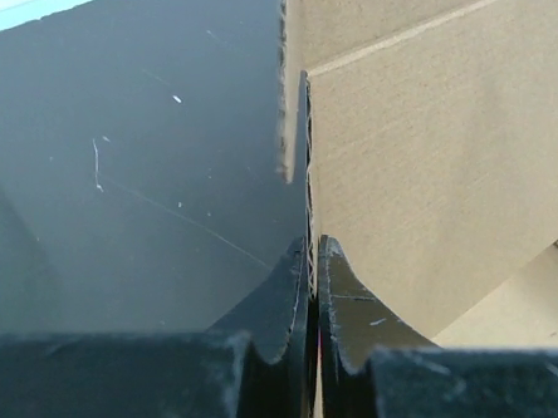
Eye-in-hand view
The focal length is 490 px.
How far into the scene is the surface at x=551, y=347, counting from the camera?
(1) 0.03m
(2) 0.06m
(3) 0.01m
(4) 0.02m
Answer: 1
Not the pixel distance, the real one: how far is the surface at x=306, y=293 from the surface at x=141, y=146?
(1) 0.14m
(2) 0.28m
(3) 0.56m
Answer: 2
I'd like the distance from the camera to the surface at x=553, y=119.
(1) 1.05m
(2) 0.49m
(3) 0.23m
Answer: 3
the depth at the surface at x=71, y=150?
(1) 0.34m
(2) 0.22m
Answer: 1
